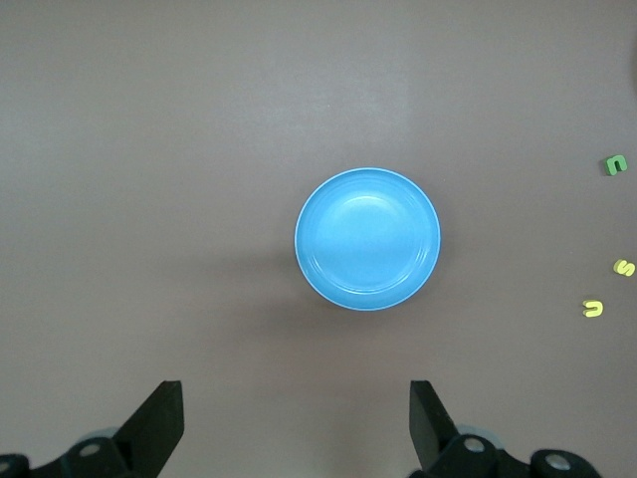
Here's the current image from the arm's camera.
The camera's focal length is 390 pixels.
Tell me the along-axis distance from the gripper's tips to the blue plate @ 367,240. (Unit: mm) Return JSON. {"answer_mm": 381}
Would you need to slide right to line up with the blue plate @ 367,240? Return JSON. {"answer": true}
